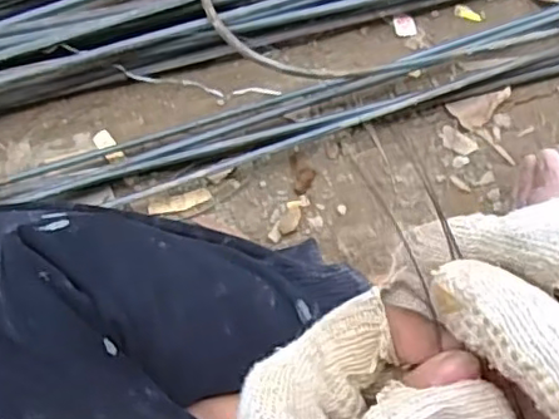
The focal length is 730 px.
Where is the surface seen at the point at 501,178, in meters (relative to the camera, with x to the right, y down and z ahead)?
(0.198, -0.028, 0.670)

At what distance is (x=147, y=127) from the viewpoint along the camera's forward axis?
0.680m

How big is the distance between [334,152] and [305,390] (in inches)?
17.57

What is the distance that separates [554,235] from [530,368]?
40mm

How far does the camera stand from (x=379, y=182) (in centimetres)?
67.2

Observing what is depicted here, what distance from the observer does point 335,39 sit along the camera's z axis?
69.5 centimetres

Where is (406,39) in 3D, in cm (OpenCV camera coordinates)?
(12.1, -16.4, 70.4)

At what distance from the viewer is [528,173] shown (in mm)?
621

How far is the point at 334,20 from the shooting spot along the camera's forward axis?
2.260 ft

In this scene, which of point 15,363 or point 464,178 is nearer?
point 15,363

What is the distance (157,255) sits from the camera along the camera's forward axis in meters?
0.492

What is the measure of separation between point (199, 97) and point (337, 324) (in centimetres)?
46.1

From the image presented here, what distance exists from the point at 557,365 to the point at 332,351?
0.070 m

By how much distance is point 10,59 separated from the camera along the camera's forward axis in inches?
25.10

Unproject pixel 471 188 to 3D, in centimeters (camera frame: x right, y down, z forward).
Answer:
(17.2, -1.9, 67.1)

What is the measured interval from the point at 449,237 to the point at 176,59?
494 millimetres

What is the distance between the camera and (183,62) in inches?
26.78

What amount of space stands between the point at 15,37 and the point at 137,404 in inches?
14.61

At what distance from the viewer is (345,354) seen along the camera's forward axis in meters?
0.248
